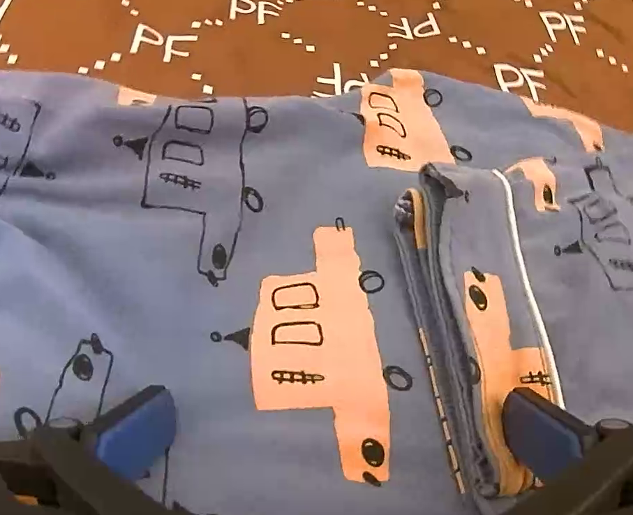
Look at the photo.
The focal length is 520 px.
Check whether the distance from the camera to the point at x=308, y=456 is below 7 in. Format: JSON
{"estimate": true}

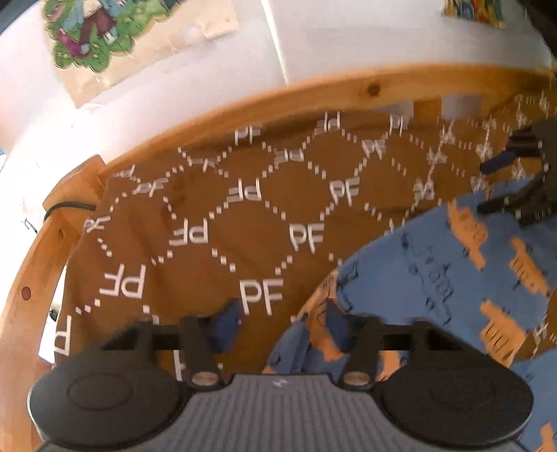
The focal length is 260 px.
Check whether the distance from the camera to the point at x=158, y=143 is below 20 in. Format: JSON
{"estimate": true}

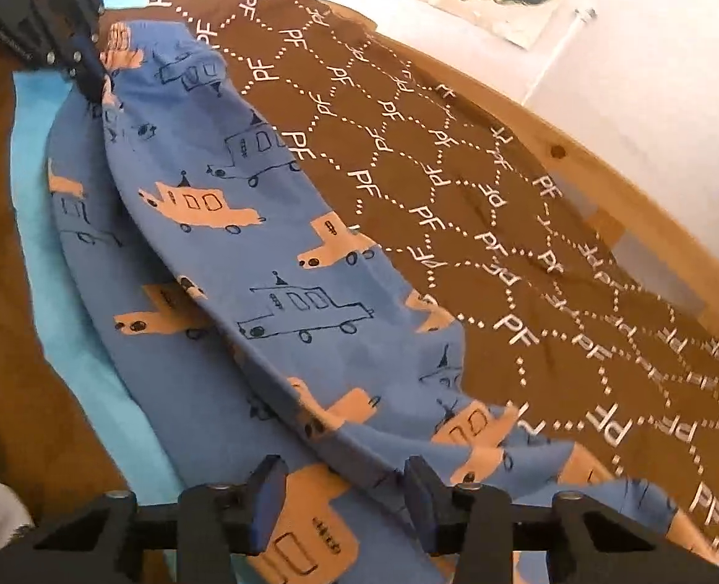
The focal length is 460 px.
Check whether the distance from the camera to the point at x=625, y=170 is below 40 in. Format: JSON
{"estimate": true}

